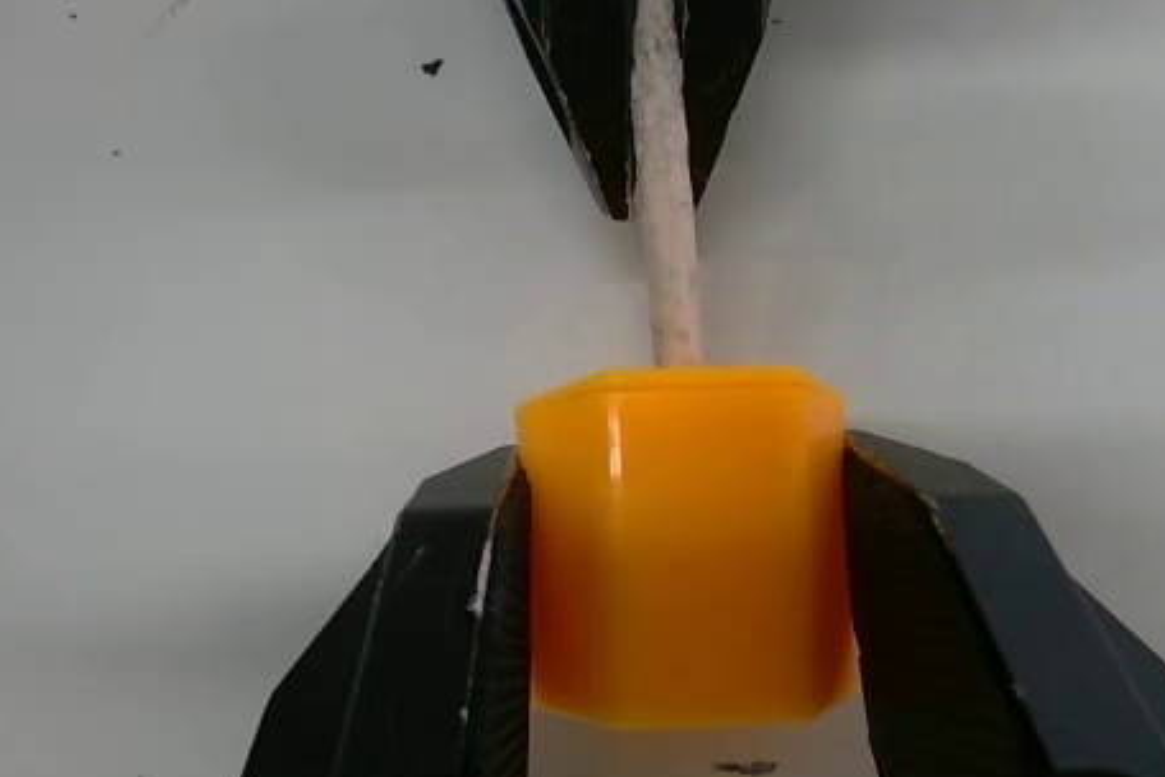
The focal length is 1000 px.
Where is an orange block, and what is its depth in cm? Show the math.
Location: (685, 484)
Edges: (677, 368), (697, 725)
Apparent size = √((697 - 677)² + (725 - 368)²) = 358 px
True size ≈ 3.1 cm
Distance = focal length · true size / apparent size = 1000 · 3.1 / 358 = 8.7 cm
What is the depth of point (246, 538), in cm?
10.9
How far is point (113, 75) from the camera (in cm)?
12.3
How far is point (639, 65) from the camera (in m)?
0.096
